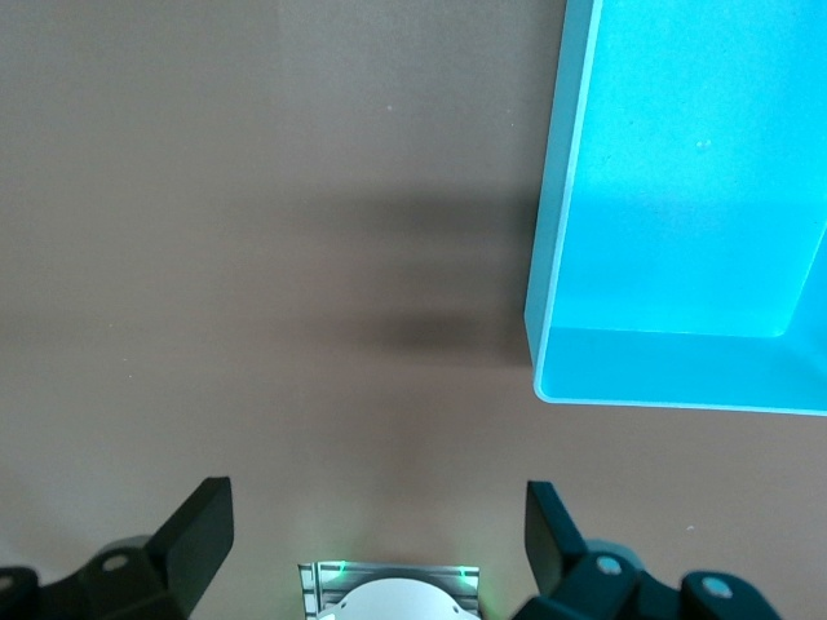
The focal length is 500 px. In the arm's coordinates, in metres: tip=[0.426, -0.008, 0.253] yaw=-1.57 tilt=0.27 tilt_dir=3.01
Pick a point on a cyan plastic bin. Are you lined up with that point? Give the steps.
Cyan plastic bin: pixel (679, 278)
Where the gripper would land: (410, 266)
Gap right in the picture ≈ 0.215 m
Gap up in the picture ≈ -0.010 m
Picture right, in the arm's axes = (cos(yaw), sin(yaw)) = (cos(-1.57), sin(-1.57)) = (0.001, -1.000)
Picture up, in the arm's axes = (-sin(yaw), cos(yaw)) = (1.000, 0.001)
Move = gap right × picture right + gap up × picture up = 0.215 × (0.001, -1.000) + (-0.010) × (1.000, 0.001) = (-0.010, -0.215) m
New position = tip + move = (0.426, -0.008) + (-0.010, -0.215) = (0.416, -0.223) m
Distance to move = √((-0.010)² + (-0.215)²) = 0.215 m
Lined up (within 0.02 m)? 0.215 ≥ 0.02, so no
